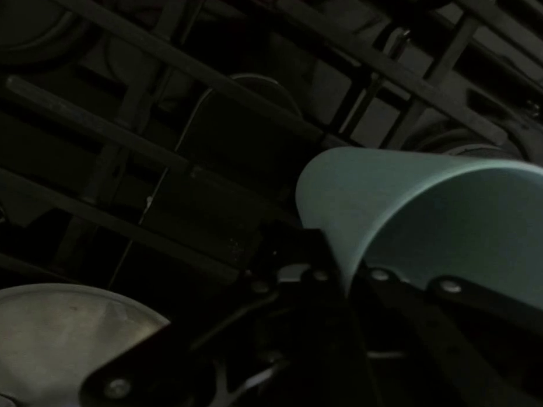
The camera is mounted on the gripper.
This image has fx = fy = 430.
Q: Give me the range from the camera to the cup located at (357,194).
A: 154 mm
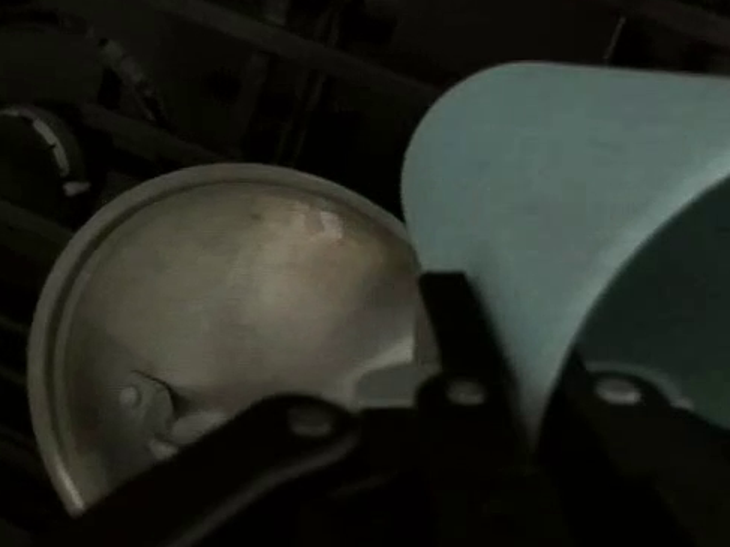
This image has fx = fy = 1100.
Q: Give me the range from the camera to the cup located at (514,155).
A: 179 mm
